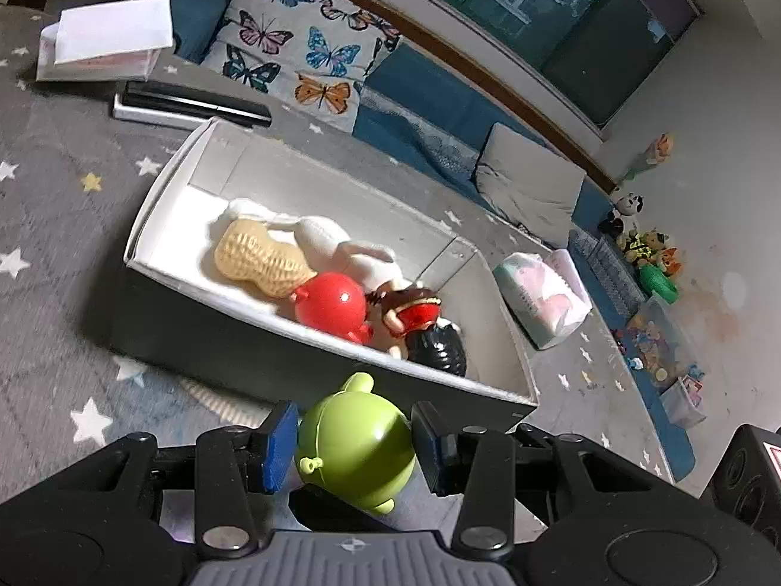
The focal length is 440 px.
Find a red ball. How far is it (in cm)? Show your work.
Pixel: (332, 299)
Endpoints: (295, 289), (367, 315)
Size in the image = √((367 - 295)² + (315 - 289)²) = 77 px
Real size ≈ 5.1 cm
Distance from the camera = focal length × real size / size in the image = 440 × 5.1 / 77 = 29.1 cm
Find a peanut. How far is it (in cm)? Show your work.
Pixel: (258, 262)
Endpoints: (221, 237), (304, 283)
Size in the image = √((304 - 221)² + (283 - 237)²) = 95 px
Real size ≈ 6.6 cm
Distance from the camera = focal length × real size / size in the image = 440 × 6.6 / 95 = 30.6 cm
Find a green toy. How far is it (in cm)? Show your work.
Pixel: (359, 446)
Endpoints: (333, 496), (380, 396)
Size in the image = √((380 - 333)² + (496 - 396)²) = 110 px
Real size ≈ 4.0 cm
Distance from the camera = focal length × real size / size in the image = 440 × 4.0 / 110 = 16.0 cm
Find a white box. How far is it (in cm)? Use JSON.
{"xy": [163, 197], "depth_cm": 24.1}
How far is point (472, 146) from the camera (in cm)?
201.2
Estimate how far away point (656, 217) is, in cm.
214.9
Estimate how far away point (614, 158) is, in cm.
255.6
